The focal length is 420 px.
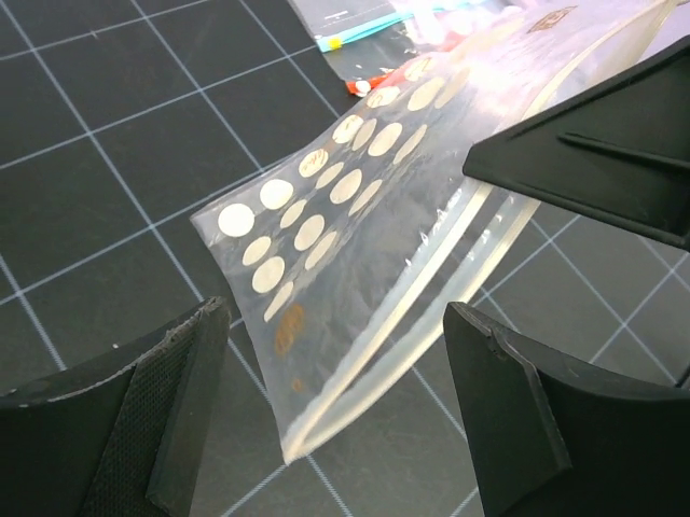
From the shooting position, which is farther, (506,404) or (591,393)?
(506,404)

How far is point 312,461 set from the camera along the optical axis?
308 millimetres

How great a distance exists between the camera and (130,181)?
1.181 feet

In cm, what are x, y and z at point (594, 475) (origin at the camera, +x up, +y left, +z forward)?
(-3.4, -3.9, 6.6)

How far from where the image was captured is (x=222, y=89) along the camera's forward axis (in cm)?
41.7

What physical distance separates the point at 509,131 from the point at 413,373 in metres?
0.24

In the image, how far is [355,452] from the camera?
0.32 meters

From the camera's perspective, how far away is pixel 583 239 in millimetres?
447

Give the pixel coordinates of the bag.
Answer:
(323, 237)

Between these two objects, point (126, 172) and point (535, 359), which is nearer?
point (535, 359)

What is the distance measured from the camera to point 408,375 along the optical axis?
1.147 ft

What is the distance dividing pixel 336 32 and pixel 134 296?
352 millimetres

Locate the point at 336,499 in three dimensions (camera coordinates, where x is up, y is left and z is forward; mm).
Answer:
(-172, 7, 303)

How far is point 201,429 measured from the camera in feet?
0.41

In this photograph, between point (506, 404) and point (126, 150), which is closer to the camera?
point (506, 404)

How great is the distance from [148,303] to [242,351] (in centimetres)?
8.2

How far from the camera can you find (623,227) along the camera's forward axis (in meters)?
0.14

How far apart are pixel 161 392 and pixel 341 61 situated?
445mm
